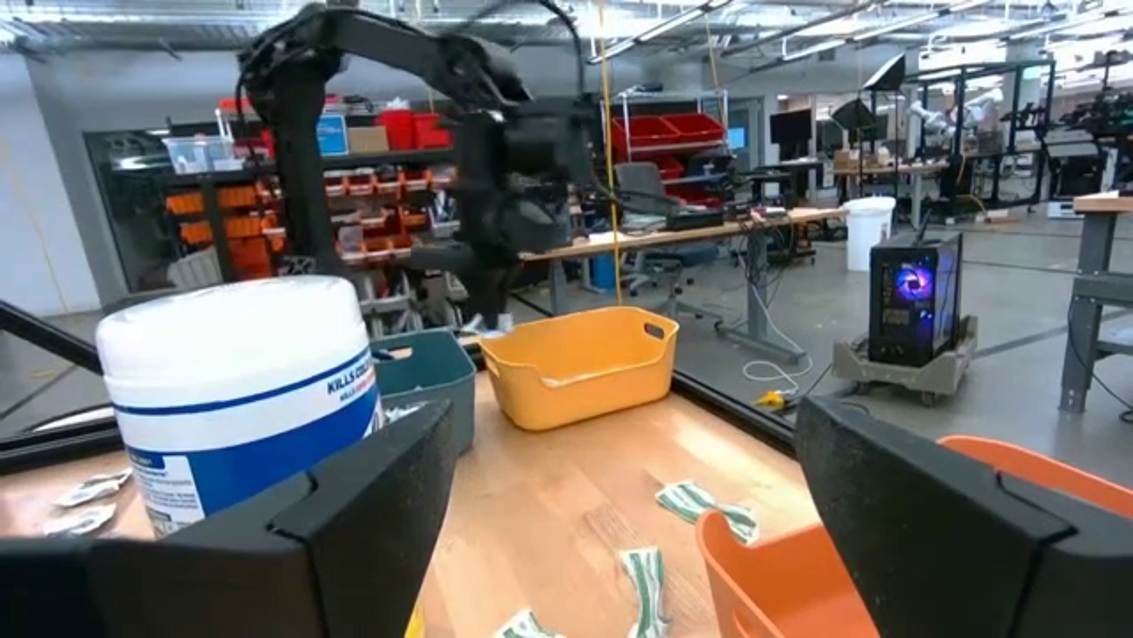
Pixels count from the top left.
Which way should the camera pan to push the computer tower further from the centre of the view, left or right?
left
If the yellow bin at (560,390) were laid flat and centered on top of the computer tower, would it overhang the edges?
no
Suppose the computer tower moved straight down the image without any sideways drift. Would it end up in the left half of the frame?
no
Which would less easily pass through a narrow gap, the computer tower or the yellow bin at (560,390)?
the computer tower
